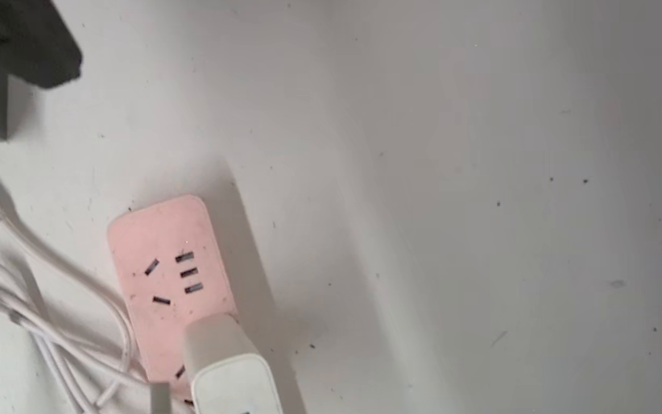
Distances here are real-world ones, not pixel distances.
Can you estimate how far pixel (379, 162) is from pixel (47, 220)? -> 159 mm.
Pixel (27, 301) or pixel (319, 400): which one is farther away from the camera? -> Pixel (319, 400).
Work out how far pixel (469, 367) is from pixel (27, 301). -> 211 mm.
how much further is pixel (371, 83) than pixel (101, 93) from the cam -> 44 mm.
camera to pixel (47, 220) distance pls -> 224 mm.
How much distance separates the camera from pixel (379, 162)? -> 278 mm.
What depth does the camera see pixel (469, 367) at? -> 294 mm.
